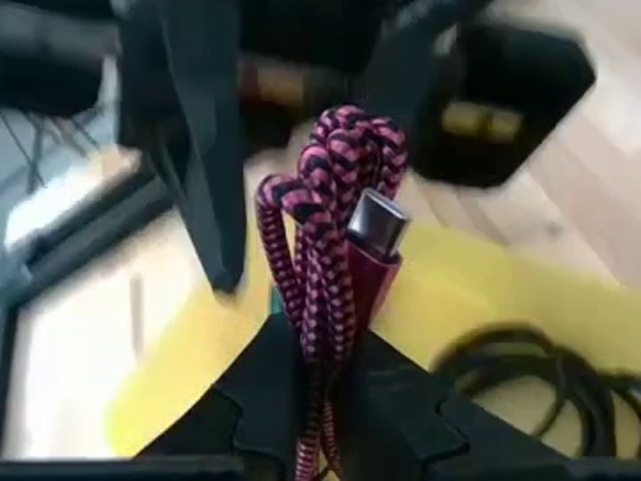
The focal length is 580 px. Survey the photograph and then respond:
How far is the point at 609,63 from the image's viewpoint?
390 mm

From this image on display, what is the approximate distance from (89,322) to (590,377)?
0.403m

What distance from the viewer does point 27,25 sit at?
0.163 metres

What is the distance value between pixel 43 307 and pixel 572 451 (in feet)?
1.582

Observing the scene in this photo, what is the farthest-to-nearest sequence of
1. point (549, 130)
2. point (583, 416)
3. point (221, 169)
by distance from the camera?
point (583, 416) → point (549, 130) → point (221, 169)

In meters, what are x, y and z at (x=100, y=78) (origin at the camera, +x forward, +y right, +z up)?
(0.182, -0.072, 0.053)

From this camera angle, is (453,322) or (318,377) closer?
(318,377)

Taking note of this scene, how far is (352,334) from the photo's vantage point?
0.090m

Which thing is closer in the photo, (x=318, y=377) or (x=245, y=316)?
(x=318, y=377)

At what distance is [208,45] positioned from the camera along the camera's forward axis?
151mm

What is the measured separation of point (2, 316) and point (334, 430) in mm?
563

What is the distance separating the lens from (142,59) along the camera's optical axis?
163 mm

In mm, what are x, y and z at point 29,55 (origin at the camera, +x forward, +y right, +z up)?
(170, -91, 57)

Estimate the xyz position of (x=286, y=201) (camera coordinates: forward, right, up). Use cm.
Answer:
(8.4, -0.5, 0.6)

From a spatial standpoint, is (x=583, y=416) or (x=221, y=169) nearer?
(x=221, y=169)

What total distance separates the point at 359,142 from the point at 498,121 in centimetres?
13.0

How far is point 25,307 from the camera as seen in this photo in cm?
56.8

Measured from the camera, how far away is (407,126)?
0.166 m

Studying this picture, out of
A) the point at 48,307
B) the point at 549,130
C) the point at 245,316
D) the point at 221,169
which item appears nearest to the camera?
the point at 221,169

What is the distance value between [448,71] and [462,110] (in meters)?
0.028

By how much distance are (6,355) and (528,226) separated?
1.538 ft

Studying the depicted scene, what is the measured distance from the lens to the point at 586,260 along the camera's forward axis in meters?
0.322

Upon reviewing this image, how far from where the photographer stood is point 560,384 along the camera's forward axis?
11.01 inches
